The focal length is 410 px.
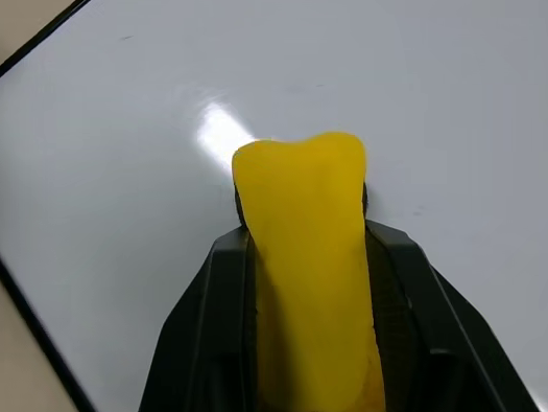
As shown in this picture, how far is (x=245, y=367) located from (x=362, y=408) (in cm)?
3.3

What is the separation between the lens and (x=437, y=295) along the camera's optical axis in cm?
7.2

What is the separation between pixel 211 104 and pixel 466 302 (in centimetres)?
10.0

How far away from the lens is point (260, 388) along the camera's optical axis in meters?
0.09

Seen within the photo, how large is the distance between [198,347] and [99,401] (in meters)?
0.07

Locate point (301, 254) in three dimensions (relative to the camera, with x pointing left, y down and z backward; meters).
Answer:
(-0.006, 0.011, -0.090)

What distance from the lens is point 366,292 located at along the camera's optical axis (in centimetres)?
8.8

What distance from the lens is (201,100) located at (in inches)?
5.49

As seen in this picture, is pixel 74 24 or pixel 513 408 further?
pixel 74 24

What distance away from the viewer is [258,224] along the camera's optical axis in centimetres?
9.5

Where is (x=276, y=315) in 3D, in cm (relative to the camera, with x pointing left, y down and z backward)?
(0.0, 2.4, -8.9)

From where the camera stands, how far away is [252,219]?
0.316 ft

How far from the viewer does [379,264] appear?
0.277ft

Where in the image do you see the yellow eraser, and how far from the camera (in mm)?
[309, 284], 88 mm

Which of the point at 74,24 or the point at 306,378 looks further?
the point at 74,24

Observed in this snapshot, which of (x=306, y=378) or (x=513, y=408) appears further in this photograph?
(x=306, y=378)

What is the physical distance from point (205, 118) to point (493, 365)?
10.8 cm

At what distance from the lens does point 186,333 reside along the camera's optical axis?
66mm
